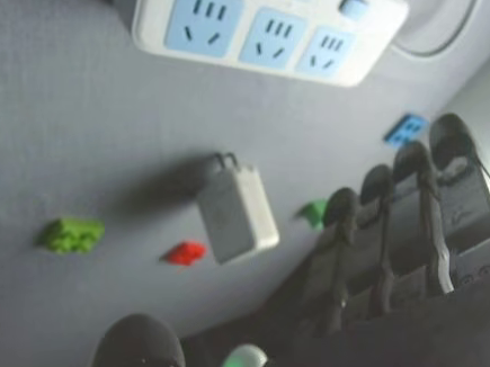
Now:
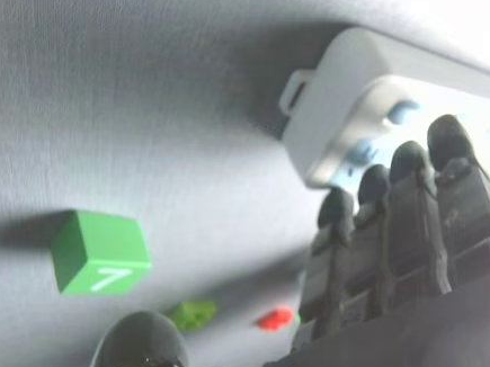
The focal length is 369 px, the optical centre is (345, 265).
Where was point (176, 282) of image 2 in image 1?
[42, 188]
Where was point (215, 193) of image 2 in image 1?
[54, 66]
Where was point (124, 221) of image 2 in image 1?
out of view
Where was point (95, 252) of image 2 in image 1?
out of view
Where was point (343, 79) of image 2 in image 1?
out of view
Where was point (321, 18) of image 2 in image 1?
out of view
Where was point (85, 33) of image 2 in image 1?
out of view
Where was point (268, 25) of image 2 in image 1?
out of view
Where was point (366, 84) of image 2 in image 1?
out of view
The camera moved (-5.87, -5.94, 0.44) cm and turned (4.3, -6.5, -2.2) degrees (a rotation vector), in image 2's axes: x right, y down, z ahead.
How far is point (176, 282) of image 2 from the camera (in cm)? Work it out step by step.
Match in image 1: (42, 188)
Lens distortion: small
With the camera's turn undone = (42, 188) rotated by (-4.3, 6.5, 2.2) degrees = (112, 212)
Shift in y = 212 - 282 = -70 px
Pixels from centre = 212 - 265 = -53 px
Depth = (focal length * move down - pixels from centre * move ahead) / shift = (369 * (-5.94) - (-53) * 0.44) / (-70) = (-2191.86 - (-23.32)) / (-70) = -2168.54 / (-70) = 31.0 cm
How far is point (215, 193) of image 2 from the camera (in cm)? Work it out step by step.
Match in image 1: (54, 66)
Lens distortion: too large to triangulate
Depth ~ 23.3 cm
